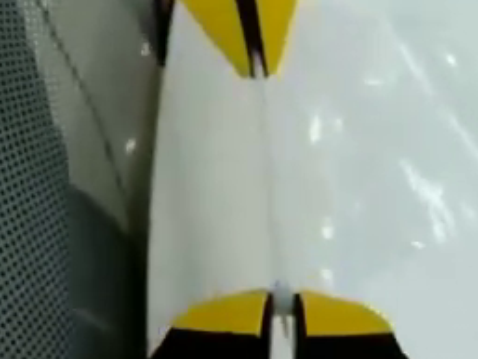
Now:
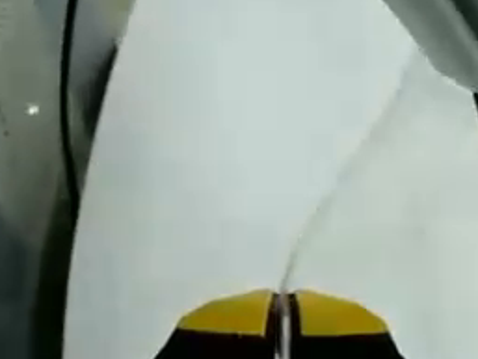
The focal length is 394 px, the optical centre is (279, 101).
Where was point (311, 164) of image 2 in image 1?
[388, 47]
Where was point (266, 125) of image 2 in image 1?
[335, 20]
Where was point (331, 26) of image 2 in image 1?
out of view
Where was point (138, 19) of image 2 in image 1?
out of view
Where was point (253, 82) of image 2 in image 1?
out of view
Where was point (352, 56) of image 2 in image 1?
out of view
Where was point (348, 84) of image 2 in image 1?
out of view
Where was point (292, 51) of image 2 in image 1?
out of view
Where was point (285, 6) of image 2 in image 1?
out of view
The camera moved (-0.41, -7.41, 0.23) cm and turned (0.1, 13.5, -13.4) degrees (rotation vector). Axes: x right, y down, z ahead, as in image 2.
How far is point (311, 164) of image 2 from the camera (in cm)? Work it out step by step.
Same point in image 1: (388, 47)
Lens distortion: small
With the camera's turn undone = (388, 47) rotated by (-0.1, -13.5, 13.4) degrees = (302, 65)
Disparity in y = 65 - 164 = -99 px
Pixels from centre = 65 - 101 = -36 px
Depth = (focal length * move down - pixels from centre * move ahead) / disparity = (394 * (-7.41) - (-36) * 0.23) / (-99) = (-2919.54 - (-8.28)) / (-99) = -2911.26 / (-99) = 29.4 cm
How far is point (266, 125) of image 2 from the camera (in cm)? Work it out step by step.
Same point in image 1: (335, 20)
Lens distortion: small
With the camera's turn undone = (335, 20) rotated by (-0.1, -13.5, 13.4) degrees = (260, 26)
Disparity in y = 26 - 125 = -99 px
Pixels from centre = 26 - 101 = -75 px
Depth = (focal length * move down - pixels from centre * move ahead) / disparity = (394 * (-7.41) - (-75) * 0.23) / (-99) = (-2919.54 - (-17.25)) / (-99) = -2902.29 / (-99) = 29.3 cm
